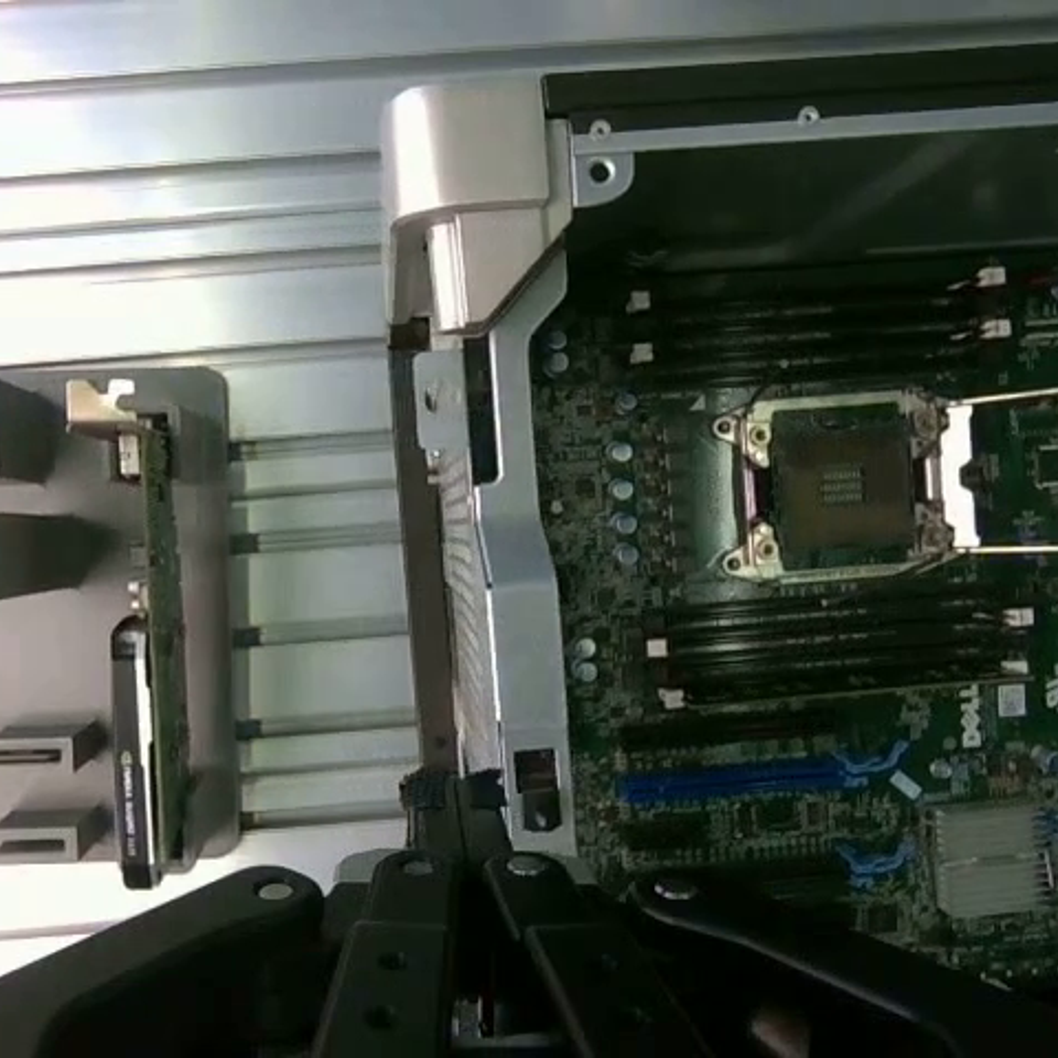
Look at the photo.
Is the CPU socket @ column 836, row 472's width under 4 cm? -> no
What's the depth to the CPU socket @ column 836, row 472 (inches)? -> The camera is 13.9 in from the CPU socket @ column 836, row 472.
